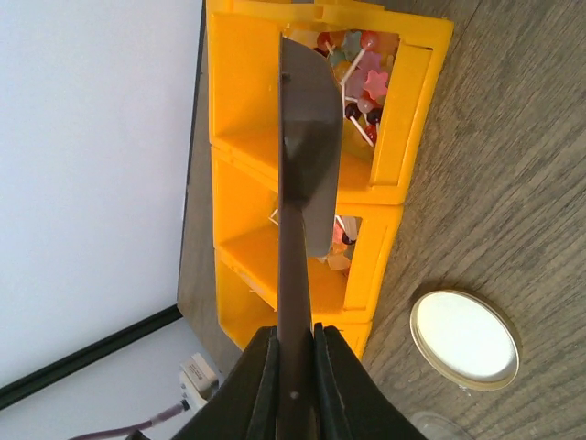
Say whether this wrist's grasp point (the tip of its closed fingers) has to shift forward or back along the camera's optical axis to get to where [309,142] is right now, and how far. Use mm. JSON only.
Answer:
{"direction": "forward", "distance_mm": 33}

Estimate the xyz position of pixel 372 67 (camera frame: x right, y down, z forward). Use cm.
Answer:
(6.0, -11.2, 26.1)

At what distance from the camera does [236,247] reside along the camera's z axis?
1.291 feet

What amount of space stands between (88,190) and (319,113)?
47.9 cm

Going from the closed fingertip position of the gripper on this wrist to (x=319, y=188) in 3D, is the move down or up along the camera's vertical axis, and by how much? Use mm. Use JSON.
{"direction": "up", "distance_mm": 47}

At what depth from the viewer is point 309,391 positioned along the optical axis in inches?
3.03

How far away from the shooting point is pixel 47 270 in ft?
1.791

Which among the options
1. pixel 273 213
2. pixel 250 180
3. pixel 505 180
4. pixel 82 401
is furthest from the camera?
pixel 82 401

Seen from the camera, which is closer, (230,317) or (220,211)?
(220,211)

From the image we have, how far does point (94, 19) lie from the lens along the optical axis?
0.374 metres

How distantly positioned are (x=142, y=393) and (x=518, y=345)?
2.382 feet

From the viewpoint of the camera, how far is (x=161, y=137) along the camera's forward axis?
0.528m

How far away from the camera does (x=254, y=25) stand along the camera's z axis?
29.7 cm

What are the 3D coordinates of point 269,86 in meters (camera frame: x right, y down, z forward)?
(-0.020, -0.125, 0.335)

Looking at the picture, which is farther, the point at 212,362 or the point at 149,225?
the point at 212,362

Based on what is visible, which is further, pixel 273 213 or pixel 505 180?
pixel 273 213

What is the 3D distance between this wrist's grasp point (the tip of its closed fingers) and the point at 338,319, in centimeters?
21.8

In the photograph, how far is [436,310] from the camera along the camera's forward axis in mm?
298

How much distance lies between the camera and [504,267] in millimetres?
249

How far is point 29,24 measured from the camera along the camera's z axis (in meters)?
0.341

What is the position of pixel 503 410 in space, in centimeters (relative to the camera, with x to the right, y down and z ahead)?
(17.0, 15.3, 28.4)

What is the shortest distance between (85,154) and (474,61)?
0.455 m

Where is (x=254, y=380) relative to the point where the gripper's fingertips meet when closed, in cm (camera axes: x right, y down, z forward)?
(-0.8, -0.5, -3.1)

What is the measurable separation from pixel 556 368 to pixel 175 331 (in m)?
0.777

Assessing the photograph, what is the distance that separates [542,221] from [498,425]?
0.598 feet

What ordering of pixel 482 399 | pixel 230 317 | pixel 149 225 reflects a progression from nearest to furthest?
1. pixel 482 399
2. pixel 230 317
3. pixel 149 225

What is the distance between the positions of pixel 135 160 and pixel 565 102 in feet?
1.653
